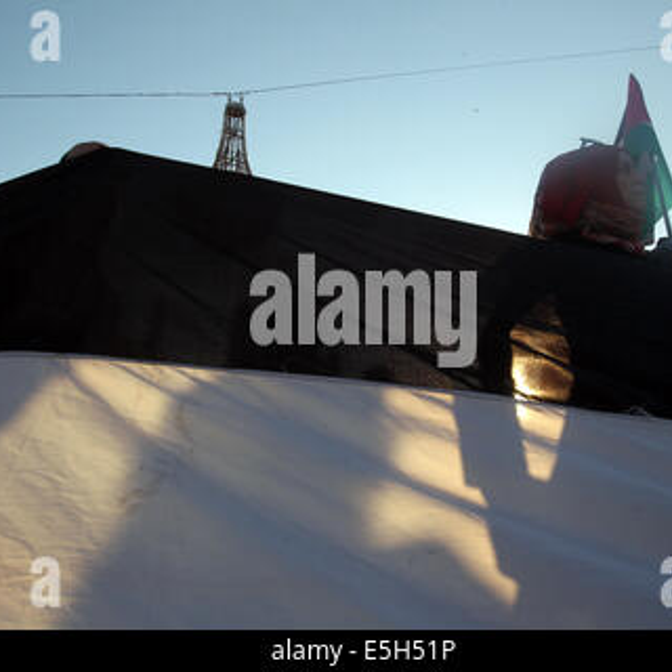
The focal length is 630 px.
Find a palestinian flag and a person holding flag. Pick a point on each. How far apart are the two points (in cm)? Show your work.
Palestinian flag: pixel (645, 145), depth ≈ 169.7 cm
Person holding flag: pixel (612, 192), depth ≈ 123.9 cm
Difference across the image ≈ 35.6 cm
Depth difference = 169.7 - 123.9 = 45.8 cm
Total distance = sqrt(difference across the image^2 + depth difference^2) = sqrt(35.6^2 + 45.8^2) = 58.0 cm
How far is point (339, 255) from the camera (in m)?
0.897
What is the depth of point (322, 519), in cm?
62.6
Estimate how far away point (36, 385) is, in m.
0.712
